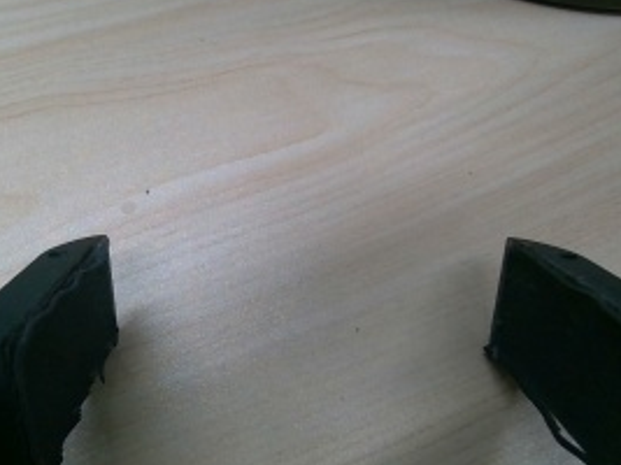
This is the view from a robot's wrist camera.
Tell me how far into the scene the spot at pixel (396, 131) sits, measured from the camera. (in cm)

~13.3cm

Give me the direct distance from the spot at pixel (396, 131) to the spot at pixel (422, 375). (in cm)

~6.2cm

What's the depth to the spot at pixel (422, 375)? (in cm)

~10.4cm

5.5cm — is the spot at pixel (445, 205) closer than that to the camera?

No

